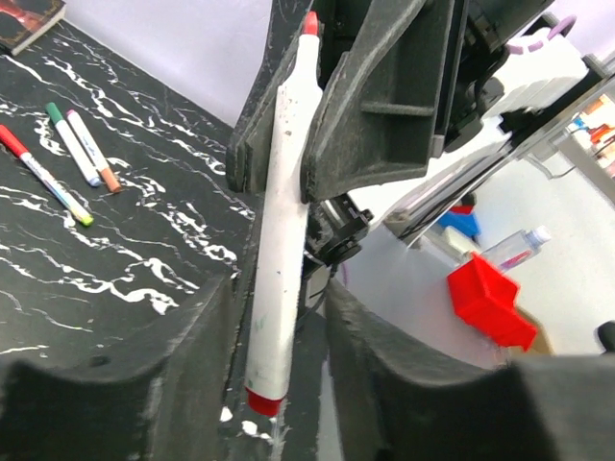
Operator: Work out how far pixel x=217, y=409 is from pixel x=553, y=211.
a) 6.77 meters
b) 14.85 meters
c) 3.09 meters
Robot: c)
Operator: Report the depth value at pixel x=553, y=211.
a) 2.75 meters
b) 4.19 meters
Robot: a)
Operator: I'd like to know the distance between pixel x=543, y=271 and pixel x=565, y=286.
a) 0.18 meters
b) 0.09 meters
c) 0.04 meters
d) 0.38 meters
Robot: a)
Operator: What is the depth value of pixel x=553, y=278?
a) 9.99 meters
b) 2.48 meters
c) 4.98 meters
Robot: b)
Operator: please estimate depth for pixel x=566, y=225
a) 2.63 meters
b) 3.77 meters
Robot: a)
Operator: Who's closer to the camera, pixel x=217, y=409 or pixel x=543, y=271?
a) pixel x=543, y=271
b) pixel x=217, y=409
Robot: b)
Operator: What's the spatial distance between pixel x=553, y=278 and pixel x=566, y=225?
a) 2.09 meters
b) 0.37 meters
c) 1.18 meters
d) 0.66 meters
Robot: b)
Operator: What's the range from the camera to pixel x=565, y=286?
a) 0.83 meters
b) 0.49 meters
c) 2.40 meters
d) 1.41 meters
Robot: c)
